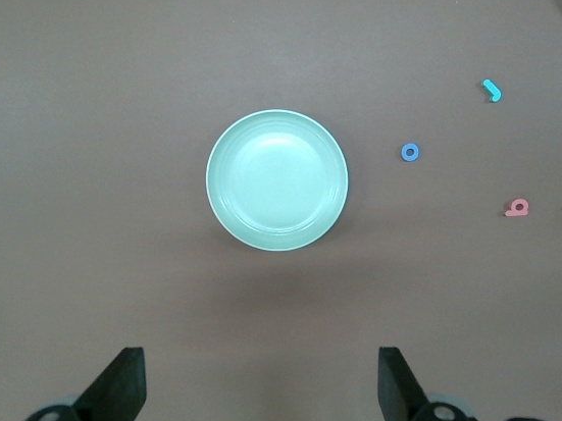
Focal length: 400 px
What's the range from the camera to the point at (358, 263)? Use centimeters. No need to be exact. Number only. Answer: 59
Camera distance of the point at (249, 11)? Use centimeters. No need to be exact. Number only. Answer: 53
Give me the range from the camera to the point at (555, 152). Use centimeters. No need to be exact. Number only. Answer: 55
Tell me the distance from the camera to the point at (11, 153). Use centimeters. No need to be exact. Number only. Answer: 58
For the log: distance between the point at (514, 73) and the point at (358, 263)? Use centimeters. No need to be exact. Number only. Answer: 34
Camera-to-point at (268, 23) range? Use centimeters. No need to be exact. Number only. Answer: 54
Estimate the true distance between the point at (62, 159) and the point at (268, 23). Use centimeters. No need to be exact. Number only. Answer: 36
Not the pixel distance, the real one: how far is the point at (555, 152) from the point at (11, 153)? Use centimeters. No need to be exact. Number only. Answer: 79
